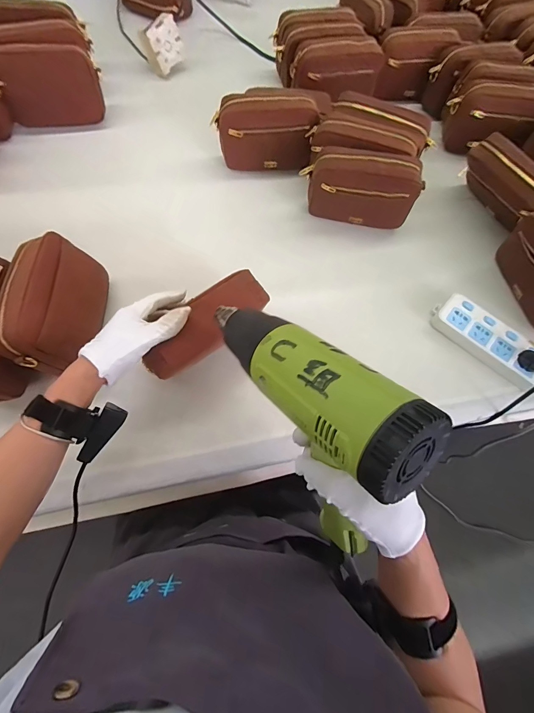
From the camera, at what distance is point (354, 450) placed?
8.05 inches

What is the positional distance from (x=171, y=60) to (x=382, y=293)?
0.749 metres

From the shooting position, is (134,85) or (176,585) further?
(134,85)

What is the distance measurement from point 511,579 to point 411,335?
98.9 centimetres

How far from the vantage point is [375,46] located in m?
0.681

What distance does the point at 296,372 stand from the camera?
0.827ft

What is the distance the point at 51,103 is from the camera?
2.249 feet

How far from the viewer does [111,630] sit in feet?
0.701

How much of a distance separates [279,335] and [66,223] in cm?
53.1

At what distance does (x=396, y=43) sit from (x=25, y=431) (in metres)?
1.010

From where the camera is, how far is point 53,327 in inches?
17.19

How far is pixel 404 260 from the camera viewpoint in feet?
2.113

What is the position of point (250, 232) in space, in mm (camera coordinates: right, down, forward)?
(-34, -254, 679)

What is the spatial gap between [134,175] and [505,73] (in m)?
0.753

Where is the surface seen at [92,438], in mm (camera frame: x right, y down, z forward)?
(-206, 97, 389)

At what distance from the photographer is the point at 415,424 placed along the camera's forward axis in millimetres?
190

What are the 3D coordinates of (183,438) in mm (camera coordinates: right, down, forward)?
(-121, 119, 480)

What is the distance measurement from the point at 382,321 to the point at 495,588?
1.031 meters

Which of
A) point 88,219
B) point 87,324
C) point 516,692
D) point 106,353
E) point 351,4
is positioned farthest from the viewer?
point 516,692

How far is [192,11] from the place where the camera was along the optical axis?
913 mm

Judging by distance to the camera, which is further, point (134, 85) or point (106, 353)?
point (134, 85)

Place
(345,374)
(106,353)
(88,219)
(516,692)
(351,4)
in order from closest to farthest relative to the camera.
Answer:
(345,374) → (106,353) → (88,219) → (351,4) → (516,692)

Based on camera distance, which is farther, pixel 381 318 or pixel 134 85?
pixel 134 85
